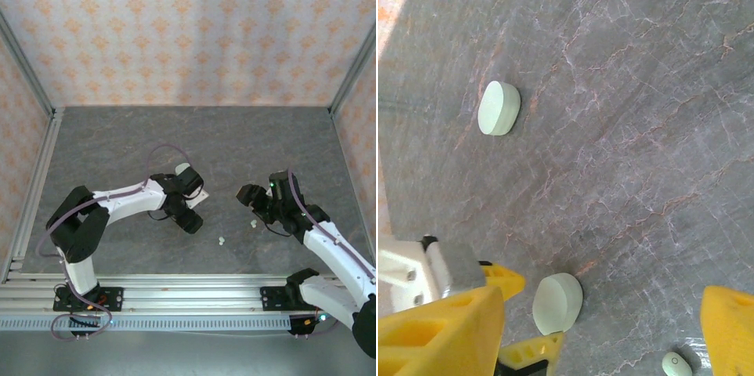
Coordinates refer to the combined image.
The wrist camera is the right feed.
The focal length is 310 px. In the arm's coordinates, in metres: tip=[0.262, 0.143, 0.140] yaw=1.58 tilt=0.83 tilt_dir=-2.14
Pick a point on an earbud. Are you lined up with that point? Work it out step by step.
Earbud: at (676, 363)
Going straight down, the gripper lands at: (742, 237)
Offset right in the picture ≈ -0.039 m
Offset up in the picture ≈ -0.092 m
Picture right, in the arm's axes = (cos(yaw), sin(yaw)) = (cos(1.58), sin(1.58)) = (-0.009, 1.000)
Picture up, in the arm's axes = (-sin(yaw), cos(yaw)) = (-1.000, -0.009)
Move = offset right * picture right + offset up * picture up = -0.039 * (-0.009, 1.000) + (-0.092) * (-1.000, -0.009) = (0.092, -0.038) m
Target = tip + move = (0.262, 0.143) + (0.092, -0.038) = (0.354, 0.105) m
Distance to move = sqrt(0.092^2 + (-0.038)^2) = 0.100 m
Lined up (within 0.02 m)? 0.100 >= 0.02, so no
